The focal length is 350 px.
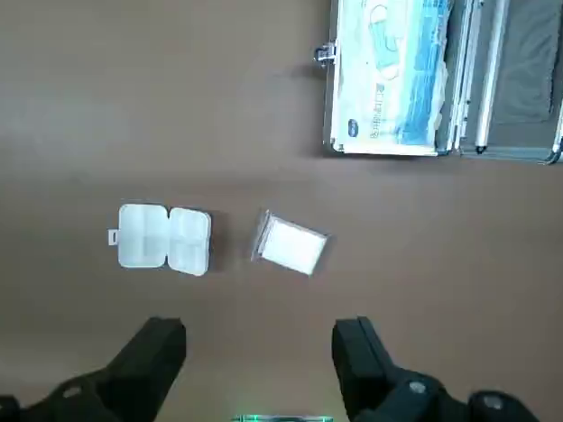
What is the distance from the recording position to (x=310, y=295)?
2.035ft

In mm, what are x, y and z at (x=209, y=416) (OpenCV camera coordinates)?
(-141, 403, 673)

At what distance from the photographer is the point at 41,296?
627 millimetres

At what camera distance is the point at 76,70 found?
1.811ft

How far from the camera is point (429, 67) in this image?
458 mm

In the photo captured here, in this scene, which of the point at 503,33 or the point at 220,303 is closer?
the point at 503,33

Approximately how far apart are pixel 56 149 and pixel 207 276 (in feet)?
1.077

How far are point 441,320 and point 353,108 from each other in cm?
41.8

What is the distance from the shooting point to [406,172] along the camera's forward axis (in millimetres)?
575

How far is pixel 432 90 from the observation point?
46.6 centimetres

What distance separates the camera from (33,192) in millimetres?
591

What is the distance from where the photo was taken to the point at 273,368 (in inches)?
25.59

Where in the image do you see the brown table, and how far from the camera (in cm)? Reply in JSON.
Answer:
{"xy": [263, 189], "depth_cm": 58.5}

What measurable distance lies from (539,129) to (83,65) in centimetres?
62.3

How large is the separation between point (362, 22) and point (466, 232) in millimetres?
378

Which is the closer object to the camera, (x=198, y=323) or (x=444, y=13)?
(x=444, y=13)

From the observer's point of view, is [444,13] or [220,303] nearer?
[444,13]

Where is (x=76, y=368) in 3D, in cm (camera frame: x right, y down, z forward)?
(-39.2, 30.1, 65.6)
